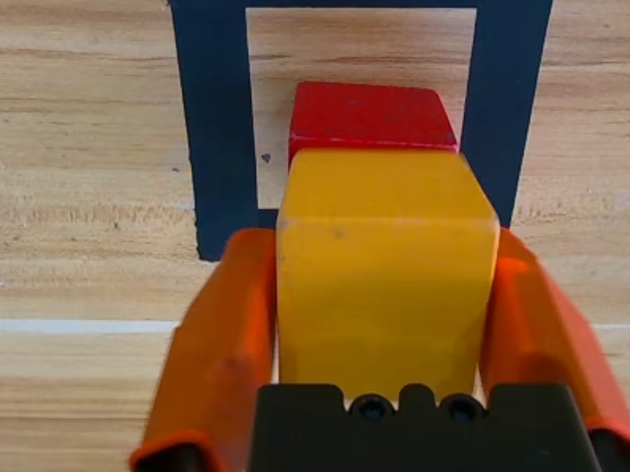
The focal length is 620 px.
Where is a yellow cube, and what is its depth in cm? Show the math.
Location: (387, 233)
Opposite edges: (278, 272), (492, 276)
Apparent size = √((492 - 278)² + (276 - 272)²) = 214 px
Actual size ≈ 4.0 cm
Distance = focal length × actual size / apparent size = 620 × 4.0 / 214 = 11.6 cm
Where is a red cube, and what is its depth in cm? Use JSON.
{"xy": [337, 114], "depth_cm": 15.1}
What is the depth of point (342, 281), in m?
0.11
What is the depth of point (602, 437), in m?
0.09
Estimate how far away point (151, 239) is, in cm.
20.3
